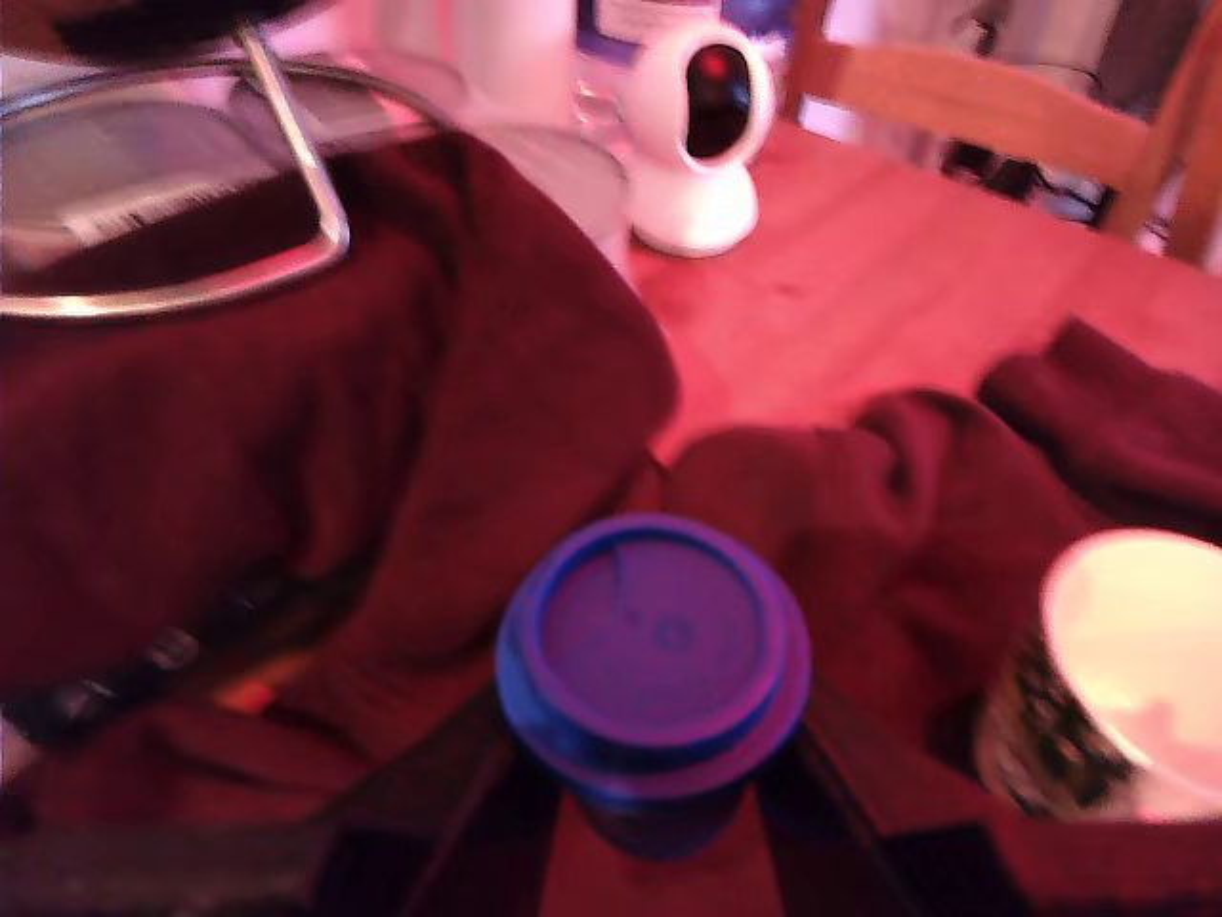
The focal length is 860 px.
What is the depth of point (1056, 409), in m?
0.38
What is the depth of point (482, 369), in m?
0.26
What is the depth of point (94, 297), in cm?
24.0
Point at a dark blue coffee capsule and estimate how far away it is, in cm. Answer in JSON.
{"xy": [653, 654], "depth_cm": 9.0}
